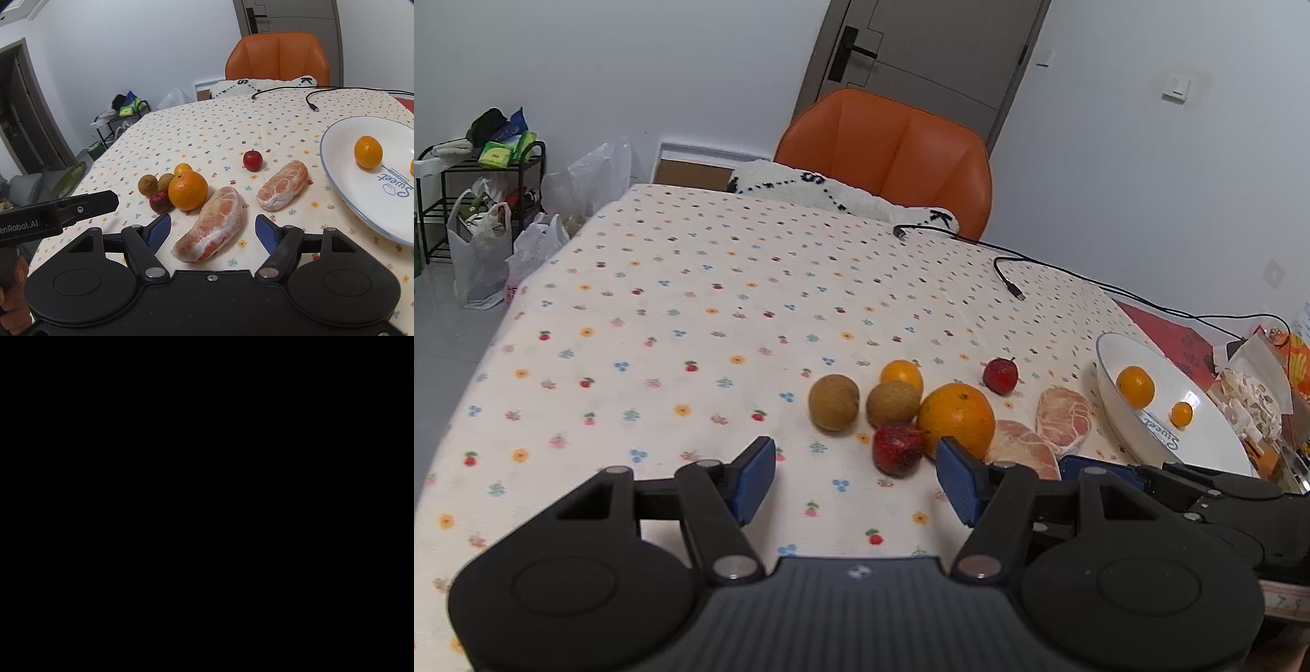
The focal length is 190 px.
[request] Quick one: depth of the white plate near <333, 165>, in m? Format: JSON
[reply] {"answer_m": 0.173}
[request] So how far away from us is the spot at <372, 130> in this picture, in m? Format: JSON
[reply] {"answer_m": 0.197}
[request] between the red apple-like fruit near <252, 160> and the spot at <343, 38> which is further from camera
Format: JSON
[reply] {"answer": "spot at <343, 38>"}
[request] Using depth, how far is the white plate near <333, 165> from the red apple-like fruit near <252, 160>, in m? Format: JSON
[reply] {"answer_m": 0.095}
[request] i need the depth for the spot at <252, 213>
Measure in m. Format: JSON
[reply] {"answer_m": 0.187}
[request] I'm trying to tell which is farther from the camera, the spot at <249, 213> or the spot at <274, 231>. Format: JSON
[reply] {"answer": "spot at <249, 213>"}
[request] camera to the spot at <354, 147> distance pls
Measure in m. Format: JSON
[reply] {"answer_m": 0.182}
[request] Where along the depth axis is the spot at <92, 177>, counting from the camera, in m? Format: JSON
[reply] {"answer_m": 0.318}
